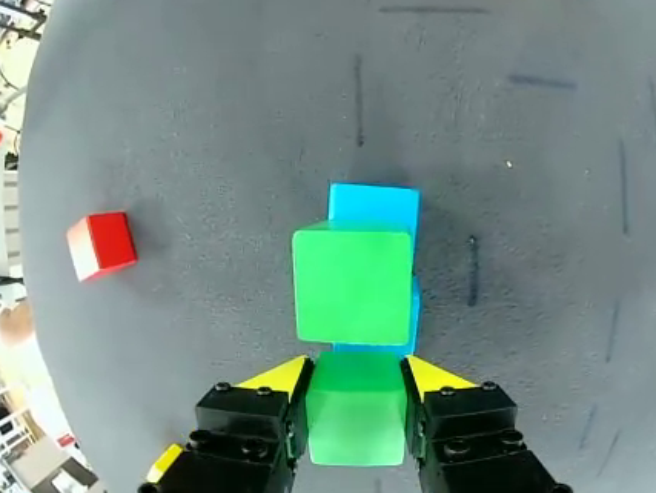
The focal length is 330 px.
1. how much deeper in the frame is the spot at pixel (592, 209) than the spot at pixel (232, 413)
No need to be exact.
4 centimeters
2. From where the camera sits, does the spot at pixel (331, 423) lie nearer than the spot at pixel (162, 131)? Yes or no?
Yes
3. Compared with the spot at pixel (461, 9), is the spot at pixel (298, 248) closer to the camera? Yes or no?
Yes
